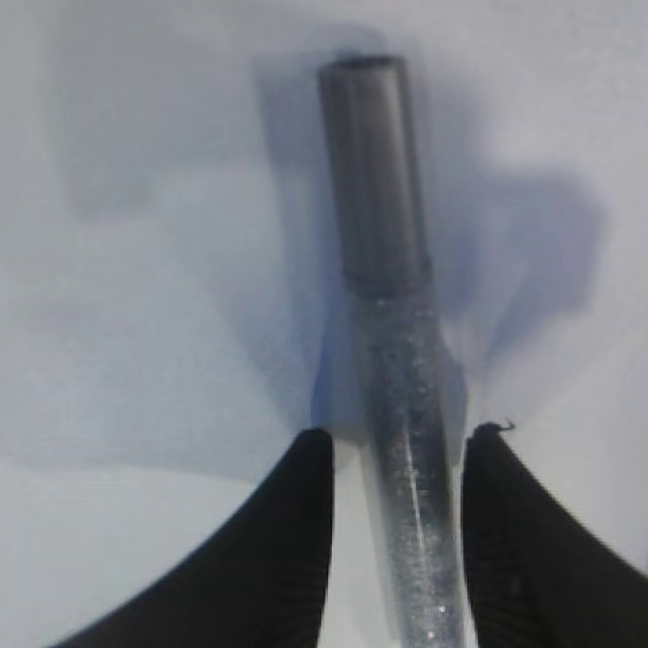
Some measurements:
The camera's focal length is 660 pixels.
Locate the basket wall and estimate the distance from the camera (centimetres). No basket wall in view, so I can't say.
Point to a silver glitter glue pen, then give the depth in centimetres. 393,393, 11.4 cm
